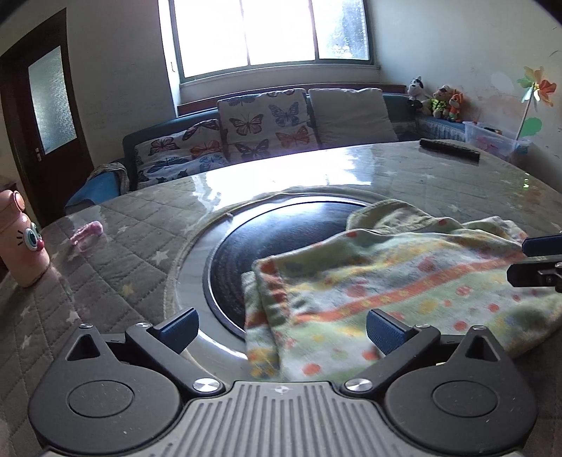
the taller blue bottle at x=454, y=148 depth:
Not in view.
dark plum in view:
No.
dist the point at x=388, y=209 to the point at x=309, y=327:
0.191 meters.
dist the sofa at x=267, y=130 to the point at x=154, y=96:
0.901 meters.
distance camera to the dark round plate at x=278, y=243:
0.289 meters.
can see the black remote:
Yes.
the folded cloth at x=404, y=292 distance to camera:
0.182 meters.
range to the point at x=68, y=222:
0.442 meters.
